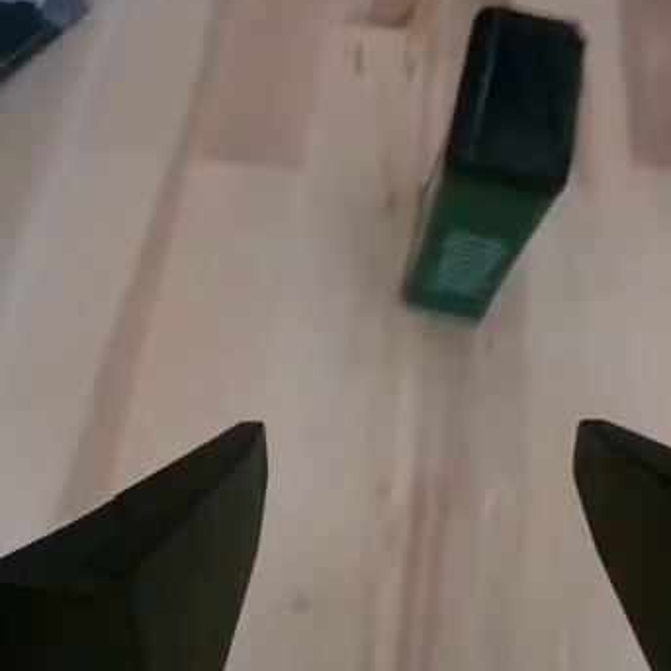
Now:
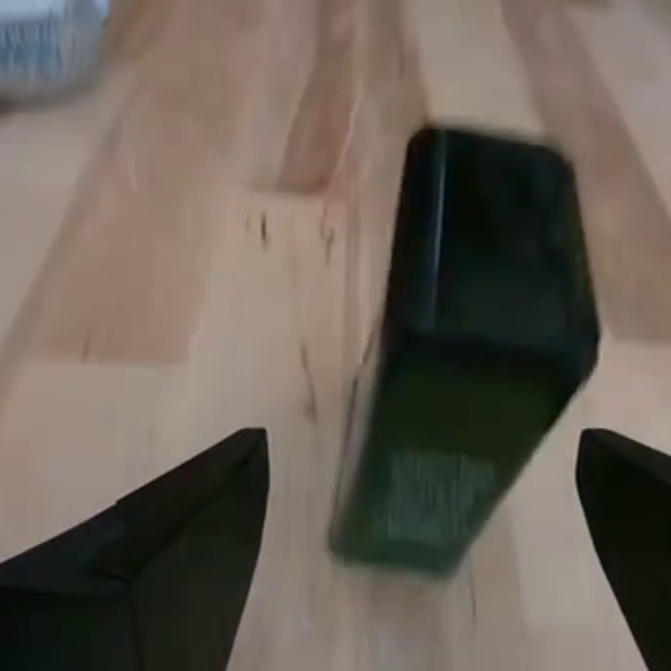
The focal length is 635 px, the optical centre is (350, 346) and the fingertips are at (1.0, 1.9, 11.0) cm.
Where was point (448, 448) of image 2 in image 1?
[478, 235]
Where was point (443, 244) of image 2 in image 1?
[486, 101]
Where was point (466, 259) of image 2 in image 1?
[498, 116]
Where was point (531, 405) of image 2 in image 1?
[529, 209]
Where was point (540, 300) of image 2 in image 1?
[541, 147]
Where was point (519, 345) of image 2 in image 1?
[523, 175]
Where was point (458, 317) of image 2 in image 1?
[488, 153]
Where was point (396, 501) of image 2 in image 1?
[445, 268]
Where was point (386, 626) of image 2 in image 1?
[434, 351]
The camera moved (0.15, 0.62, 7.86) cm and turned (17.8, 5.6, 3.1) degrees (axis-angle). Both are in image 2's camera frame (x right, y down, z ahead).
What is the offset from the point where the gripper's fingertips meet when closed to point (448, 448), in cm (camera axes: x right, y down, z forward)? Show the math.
Match in image 1: (478, 235)
Lens distortion: small
Corrected for the turn = (478, 235) rotated by (-17.8, -5.6, -3.1) degrees = (413, 429)
Disparity in x = 413 − 448 = -35 px
Pixels from centre = 413 − 350 = 63 px
Depth = (focal length × move right − pixels from centre × move ahead) / disparity = (635 × 0.15 − 63 × 7.86) / (-35) = (95.25 − 495.18) / (-35) = -399.93 / (-35) = 11.4 cm
Right of the camera = (x − centre x) × depth / focal length = (448 − 350) × 11.4 / 635 = 1.8 cm
Down from the camera = (y − centre y) × depth / focal length = (448 − 346) × 11.4 / 635 = 1.8 cm
Offset = (right, down, depth) − fingertips = (1.8, 1.8, 11.4) − (1.0, 1.9, 11.0) = (0.8, -0.1, 0.4) cm
Would the fingertips close on that exact spot? yes
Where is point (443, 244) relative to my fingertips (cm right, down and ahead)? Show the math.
Match in image 1: (486, 101)
Lens distortion: small
Corrected for the turn = (486, 101) rotated by (-17.8, -5.6, -3.1) degrees = (408, 307)
Disparity in y = 307 − 244 = 63 px
Pixels from centre = 307 − 346 = -39 px
Depth = (focal length × move down − pixels from centre × move ahead) / disparity = (635 × 0.62 − (-39) × 7.86) / 63 = (393.7 − (-306.54)) / 63 = 700.24 / 63 = 11.1 cm
Right of the camera = (x − centre x) × depth / focal length = (443 − 350) × 11.1 / 635 = 1.6 cm
Down from the camera = (y − centre y) × depth / focal length = (244 − 346) × 11.1 / 635 = -1.8 cm
Offset = (right, down, depth) − fingertips = (1.6, -1.8, 11.1) − (1.0, 1.9, 11.0) = (0.6, -3.7, 0.1) cm
Would the fingertips close on that exact spot? no
